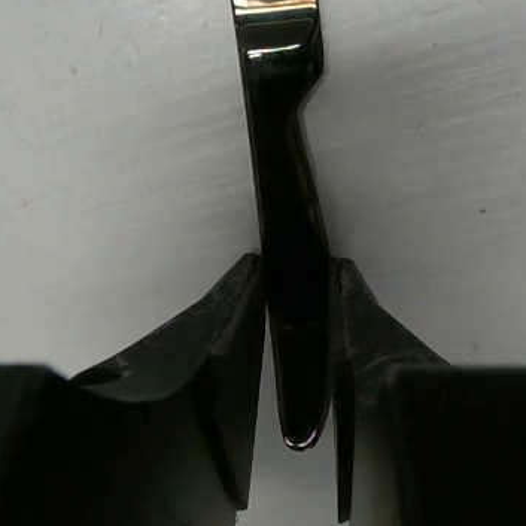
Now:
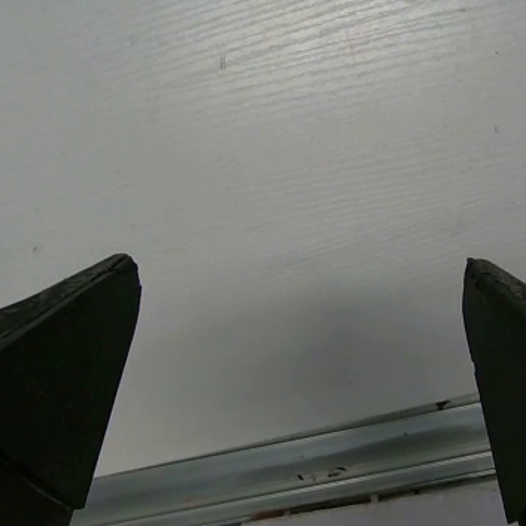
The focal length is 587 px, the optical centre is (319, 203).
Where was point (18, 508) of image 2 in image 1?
on the gripper
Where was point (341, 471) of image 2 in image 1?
out of view
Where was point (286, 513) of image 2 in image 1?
out of view
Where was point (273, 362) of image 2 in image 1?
out of view
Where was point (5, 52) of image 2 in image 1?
out of view
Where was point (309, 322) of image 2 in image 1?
out of view
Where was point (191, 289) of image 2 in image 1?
out of view
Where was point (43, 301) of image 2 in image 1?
on the gripper
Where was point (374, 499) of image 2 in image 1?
out of view
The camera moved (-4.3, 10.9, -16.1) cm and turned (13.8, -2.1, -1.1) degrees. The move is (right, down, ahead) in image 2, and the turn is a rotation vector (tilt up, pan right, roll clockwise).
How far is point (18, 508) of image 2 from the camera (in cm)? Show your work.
Match in image 1: it moves with the camera, so can't triangulate
Depth ≈ 9.2 cm
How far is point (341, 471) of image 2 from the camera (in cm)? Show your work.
Match in image 1: out of view, so can't triangulate
Depth ≈ 32.6 cm
